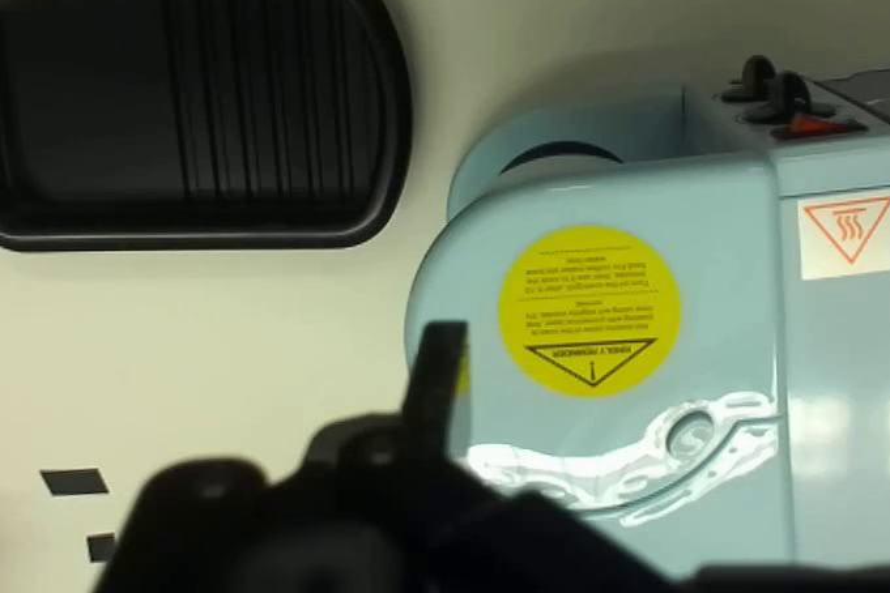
Question: From this photo, how wide is the yellow round sticker seen at (588,312)?
Answer: ~65 millimetres

Question: Guess how far the round button seen at (690,432) is from the lens.
Answer: ~354 millimetres

